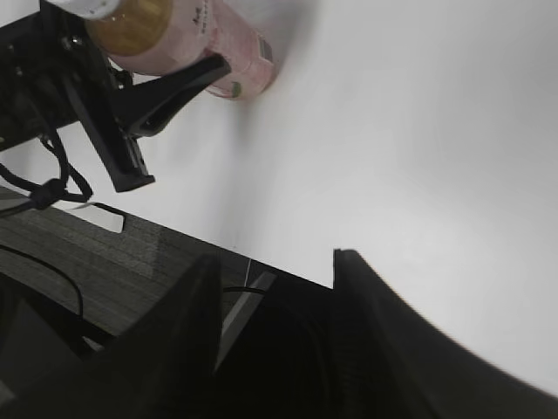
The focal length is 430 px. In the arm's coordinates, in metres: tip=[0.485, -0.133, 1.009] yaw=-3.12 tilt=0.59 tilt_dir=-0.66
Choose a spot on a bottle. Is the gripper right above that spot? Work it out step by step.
Bottle: at (210, 44)
Going straight down, the gripper lands at: (411, 207)
Error right in the image ~ -0.101 m
Error up in the image ~ 0.106 m
Image right, in the arm's axes = (cos(yaw), sin(yaw)) = (cos(-3.12), sin(-3.12)) = (-1.000, -0.022)
Image up, in the arm's axes = (-sin(yaw), cos(yaw)) = (0.022, -1.000)
Move = error right * image right + error up * image up = -0.101 * (-1.000, -0.022) + 0.106 * (0.022, -1.000) = (0.103, -0.104) m
Target = tip + move = (0.485, -0.133) + (0.103, -0.104) = (0.588, -0.237) m
Length of the move = sqrt(0.103**2 + (-0.104)**2) = 0.146 m
Lined up (within 0.02 m)? 0.146 >= 0.02, so no
